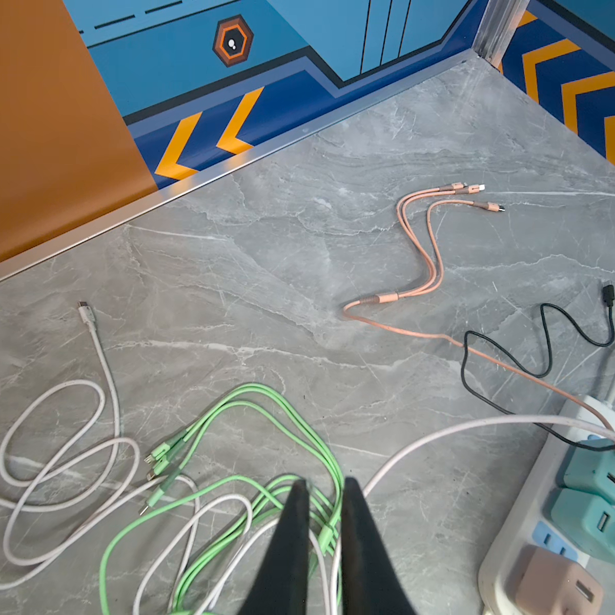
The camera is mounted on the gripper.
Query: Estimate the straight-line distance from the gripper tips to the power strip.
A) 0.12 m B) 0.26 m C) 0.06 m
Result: B)
